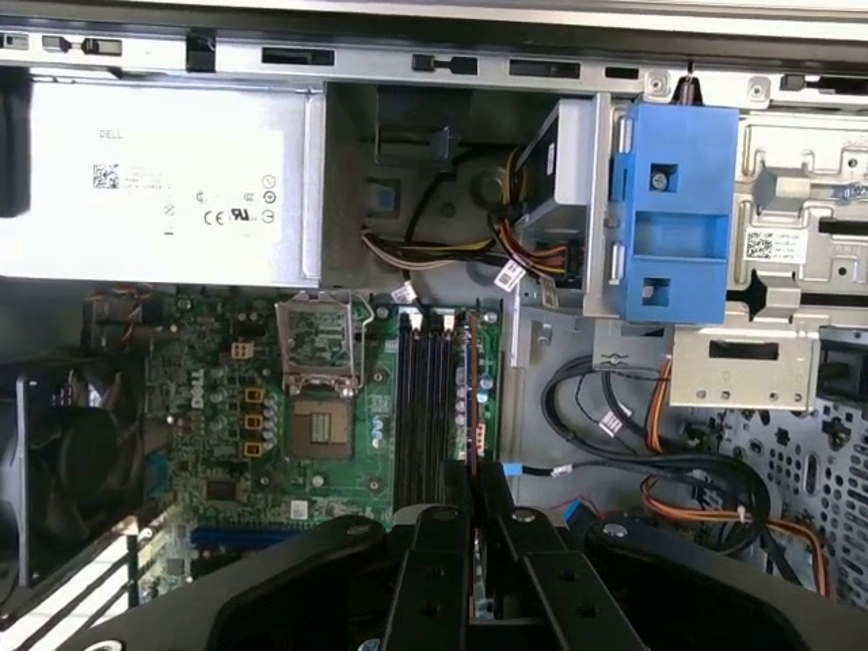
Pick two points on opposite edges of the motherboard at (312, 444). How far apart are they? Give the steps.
Real size ≈ 22.2 cm
Edge pixels: (169, 443), (495, 446)
Apparent size = √((495 − 169)² + (446 − 443)²) = 326 px
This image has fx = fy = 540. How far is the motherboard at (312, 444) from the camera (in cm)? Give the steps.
Depth = focal length × real size ÷ apparent size = 540 × 22.2 ÷ 326 = 36.8 cm
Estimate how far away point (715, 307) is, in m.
0.205
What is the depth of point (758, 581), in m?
0.088
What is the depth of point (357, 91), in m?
0.223
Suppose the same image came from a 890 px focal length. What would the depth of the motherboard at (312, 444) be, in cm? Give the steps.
Depth = focal length × real size ÷ apparent size = 890 × 22.2 ÷ 326 = 60.6 cm
